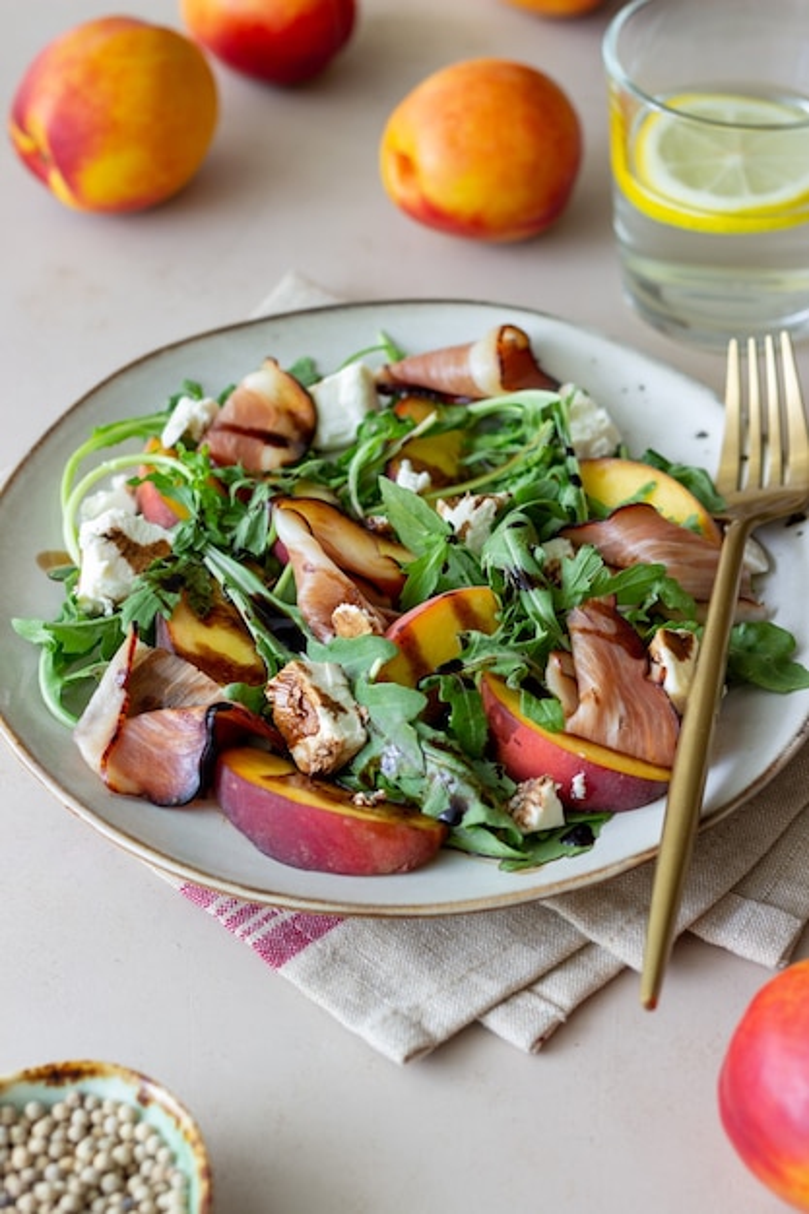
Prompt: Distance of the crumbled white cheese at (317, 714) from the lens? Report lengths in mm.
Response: 659 millimeters

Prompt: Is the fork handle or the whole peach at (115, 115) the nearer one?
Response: the fork handle

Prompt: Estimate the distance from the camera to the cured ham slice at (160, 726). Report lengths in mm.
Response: 664 millimeters

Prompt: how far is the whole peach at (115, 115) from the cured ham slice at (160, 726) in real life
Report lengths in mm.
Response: 313 millimeters

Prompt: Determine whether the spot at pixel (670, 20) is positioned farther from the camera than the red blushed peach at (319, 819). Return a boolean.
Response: true

